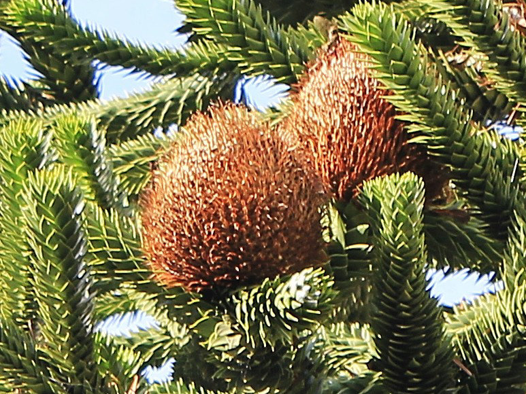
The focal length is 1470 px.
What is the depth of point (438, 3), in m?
1.30
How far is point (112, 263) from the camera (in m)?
1.20
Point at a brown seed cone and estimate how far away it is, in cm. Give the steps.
Position in the image: (231, 206)
Edge pixels: (149, 263), (303, 154)
Span in pixels = sqrt((303 - 149)^2 + (263 - 154)^2) = 189 px
Physical span: about 14.5 cm
Depth = focal length * physical span / span in pixels = 1470 * 14.5 / 189 = 112.8 cm
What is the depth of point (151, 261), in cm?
116.4
